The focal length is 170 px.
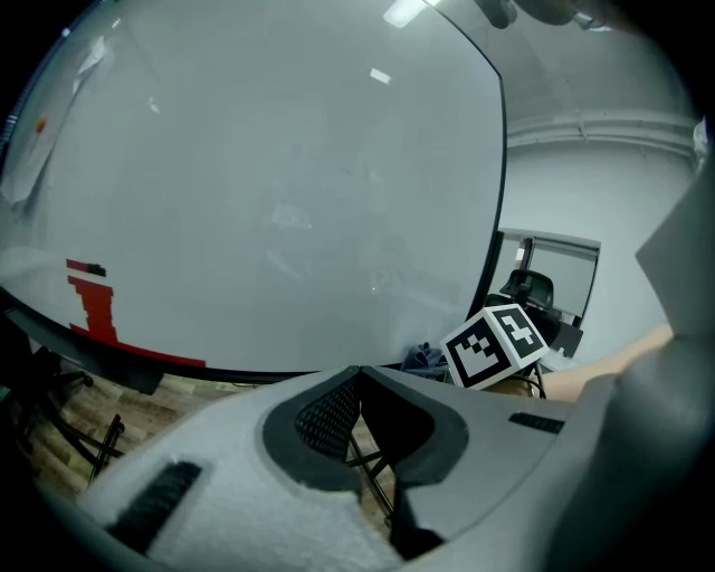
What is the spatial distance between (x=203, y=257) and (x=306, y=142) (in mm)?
164

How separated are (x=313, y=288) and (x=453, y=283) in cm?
25.6

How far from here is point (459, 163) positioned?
0.226 metres

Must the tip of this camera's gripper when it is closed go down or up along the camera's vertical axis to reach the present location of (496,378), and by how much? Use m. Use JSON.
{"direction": "down", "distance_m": 0.040}

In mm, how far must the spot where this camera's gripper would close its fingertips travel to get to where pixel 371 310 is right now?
131

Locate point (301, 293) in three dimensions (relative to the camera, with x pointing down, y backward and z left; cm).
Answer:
(0.7, -19.5, 6.8)

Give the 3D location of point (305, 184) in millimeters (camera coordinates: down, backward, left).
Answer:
(-108, -158, 55)

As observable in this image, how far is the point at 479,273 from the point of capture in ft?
1.102

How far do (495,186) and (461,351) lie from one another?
38.0 centimetres

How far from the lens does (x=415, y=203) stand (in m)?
0.214

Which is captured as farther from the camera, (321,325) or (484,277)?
(484,277)

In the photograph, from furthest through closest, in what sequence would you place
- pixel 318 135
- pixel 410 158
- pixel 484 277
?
pixel 484 277 > pixel 410 158 > pixel 318 135

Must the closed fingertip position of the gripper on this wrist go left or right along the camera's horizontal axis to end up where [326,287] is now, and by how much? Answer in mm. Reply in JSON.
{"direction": "left", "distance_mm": 46}

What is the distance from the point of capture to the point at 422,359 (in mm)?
249

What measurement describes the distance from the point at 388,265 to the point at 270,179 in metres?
0.173

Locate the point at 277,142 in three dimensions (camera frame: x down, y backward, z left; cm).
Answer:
(-14.8, -13.1, 8.2)

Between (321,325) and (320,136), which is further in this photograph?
(321,325)

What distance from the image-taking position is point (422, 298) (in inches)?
10.78

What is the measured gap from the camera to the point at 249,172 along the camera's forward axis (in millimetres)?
134

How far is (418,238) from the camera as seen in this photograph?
0.762ft

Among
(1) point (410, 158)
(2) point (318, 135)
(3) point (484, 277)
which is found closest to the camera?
(2) point (318, 135)

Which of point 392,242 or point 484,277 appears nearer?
point 392,242

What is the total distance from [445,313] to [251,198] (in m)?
0.362

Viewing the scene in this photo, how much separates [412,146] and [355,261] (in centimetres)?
18.0

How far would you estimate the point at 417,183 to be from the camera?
8.09 inches

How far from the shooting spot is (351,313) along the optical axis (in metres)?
0.228

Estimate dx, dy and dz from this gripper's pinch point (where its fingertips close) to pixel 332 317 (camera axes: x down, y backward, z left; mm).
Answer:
(-13, -110, 42)
